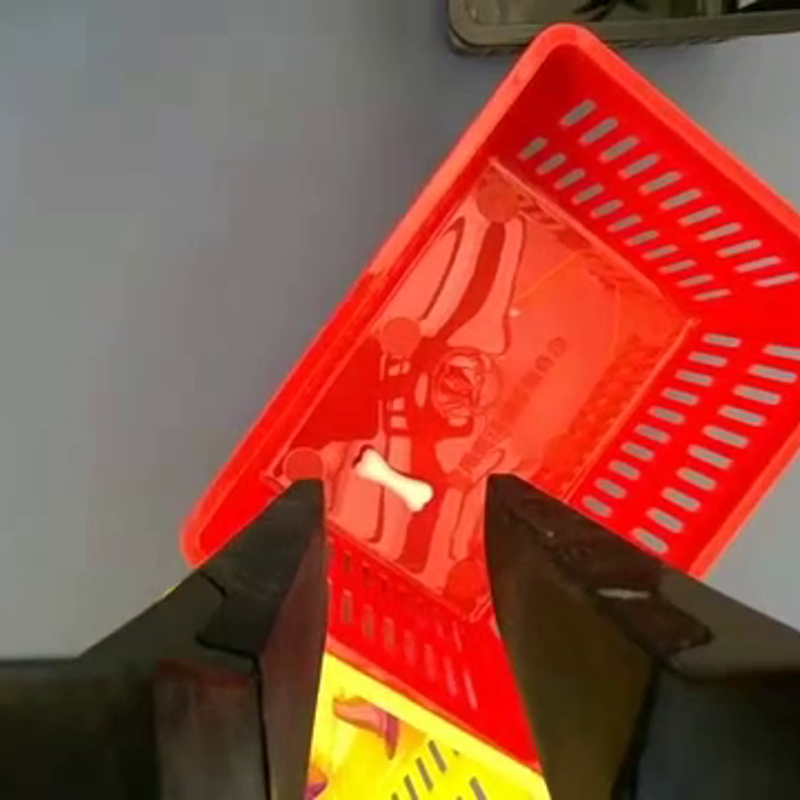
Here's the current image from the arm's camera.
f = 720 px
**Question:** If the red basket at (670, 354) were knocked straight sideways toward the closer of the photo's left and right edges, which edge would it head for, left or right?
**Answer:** Right.

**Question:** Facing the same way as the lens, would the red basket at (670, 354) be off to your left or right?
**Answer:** Right.

